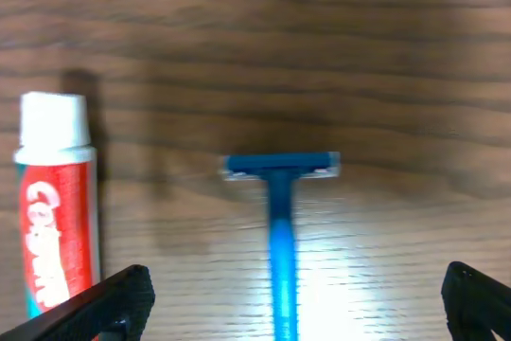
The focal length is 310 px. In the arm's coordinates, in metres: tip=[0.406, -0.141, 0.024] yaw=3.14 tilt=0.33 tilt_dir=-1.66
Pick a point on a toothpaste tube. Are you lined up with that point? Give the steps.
Toothpaste tube: pixel (55, 156)
Where the gripper would land: (286, 256)
Offset right in the picture ~ -0.077 m
Offset up in the picture ~ 0.037 m
Picture right, in the arm's axes = (cos(yaw), sin(yaw)) = (cos(3.14), sin(3.14)) = (-1.000, 0.002)
Picture up, in the arm's axes = (-sin(yaw), cos(yaw)) = (-0.002, -1.000)
Move = offset right * picture right + offset up * picture up = -0.077 * (-1.000, 0.002) + 0.037 * (-0.002, -1.000) = (0.077, -0.037) m
Target = tip + move = (0.406, -0.141) + (0.077, -0.037) = (0.483, -0.178) m
Length of the move = sqrt(0.077**2 + (-0.037)**2) = 0.085 m
Lined up (within 0.02 m)? 0.085 >= 0.02, so no
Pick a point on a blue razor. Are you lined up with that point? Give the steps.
Blue razor: pixel (278, 169)
Where the gripper would land: (286, 256)
Offset right in the picture ~ -0.003 m
Offset up in the picture ~ 0.032 m
Picture right, in the arm's axes = (cos(yaw), sin(yaw)) = (cos(3.14), sin(3.14)) = (-1.000, 0.002)
Picture up, in the arm's axes = (-sin(yaw), cos(yaw)) = (-0.002, -1.000)
Move = offset right * picture right + offset up * picture up = -0.003 * (-1.000, 0.002) + 0.032 * (-0.002, -1.000) = (0.003, -0.032) m
Target = tip + move = (0.406, -0.141) + (0.003, -0.032) = (0.409, -0.173) m
Length of the move = sqrt(0.003**2 + (-0.032)**2) = 0.032 m
Lined up (within 0.02 m)? 0.032 >= 0.02, so no
